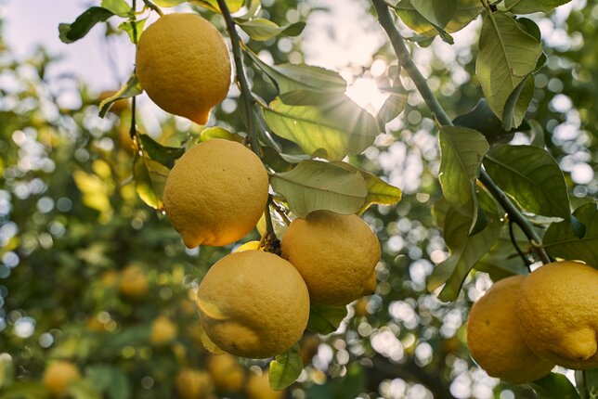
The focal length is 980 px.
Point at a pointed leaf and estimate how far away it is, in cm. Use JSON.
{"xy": [504, 58], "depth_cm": 61.4}
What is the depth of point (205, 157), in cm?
60.7
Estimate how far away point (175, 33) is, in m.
0.66
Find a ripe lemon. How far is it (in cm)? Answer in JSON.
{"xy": [253, 304], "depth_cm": 57.3}
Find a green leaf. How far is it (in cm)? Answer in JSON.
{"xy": [324, 126], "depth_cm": 68.1}
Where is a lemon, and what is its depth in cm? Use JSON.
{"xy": [184, 65], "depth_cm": 65.6}
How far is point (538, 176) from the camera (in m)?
0.69
